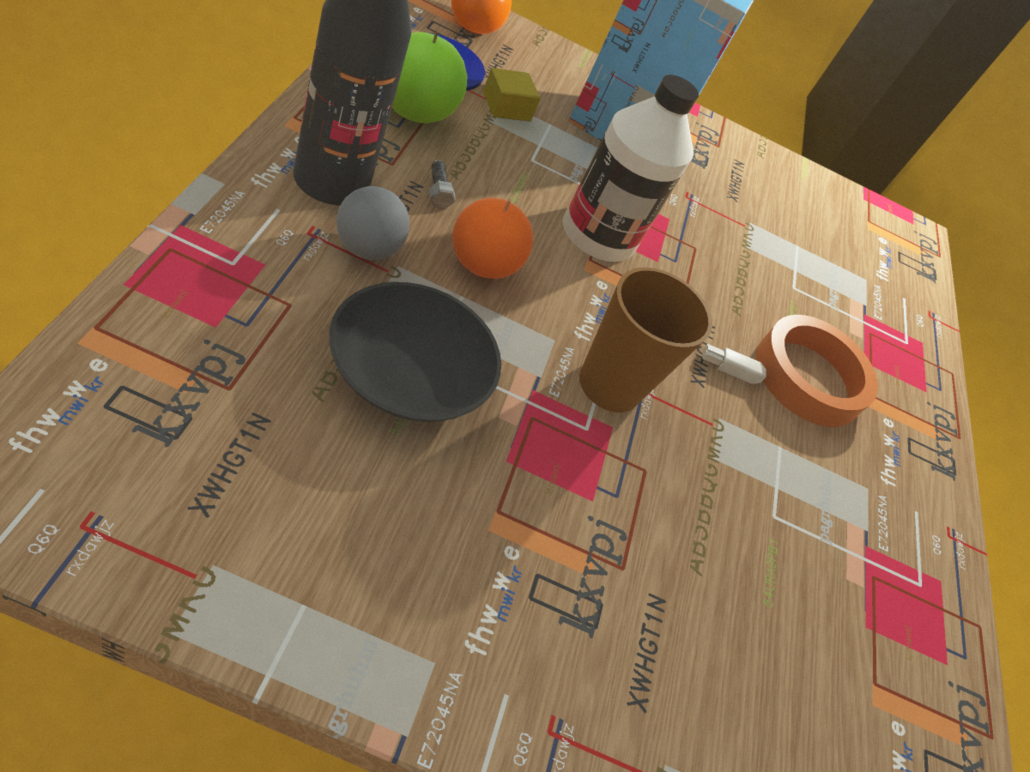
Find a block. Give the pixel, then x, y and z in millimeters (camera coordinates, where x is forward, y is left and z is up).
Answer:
[511, 94], at (781, 4, 267)

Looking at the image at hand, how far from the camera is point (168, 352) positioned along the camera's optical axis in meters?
0.525

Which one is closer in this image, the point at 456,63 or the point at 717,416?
the point at 717,416

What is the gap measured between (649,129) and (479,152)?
17.6 cm

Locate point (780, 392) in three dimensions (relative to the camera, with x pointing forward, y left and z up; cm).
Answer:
(68.6, -21.4, -0.5)

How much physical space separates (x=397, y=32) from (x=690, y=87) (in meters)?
0.224

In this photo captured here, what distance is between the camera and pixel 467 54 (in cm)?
84.1

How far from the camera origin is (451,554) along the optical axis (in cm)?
50.7

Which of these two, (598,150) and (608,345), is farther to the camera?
(598,150)

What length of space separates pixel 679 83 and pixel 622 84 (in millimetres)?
162

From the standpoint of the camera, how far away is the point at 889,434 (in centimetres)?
71.2

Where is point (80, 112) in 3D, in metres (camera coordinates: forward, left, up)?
(1.576, 0.803, 0.505)

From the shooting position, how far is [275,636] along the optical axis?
0.443 meters

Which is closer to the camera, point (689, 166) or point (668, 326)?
point (668, 326)

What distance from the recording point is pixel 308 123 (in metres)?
0.611

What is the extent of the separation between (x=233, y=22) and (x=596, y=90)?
140.8 centimetres

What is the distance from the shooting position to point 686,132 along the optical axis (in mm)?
652

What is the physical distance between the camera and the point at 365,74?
1.865ft

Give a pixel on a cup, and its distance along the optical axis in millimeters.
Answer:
(635, 352), 563 millimeters
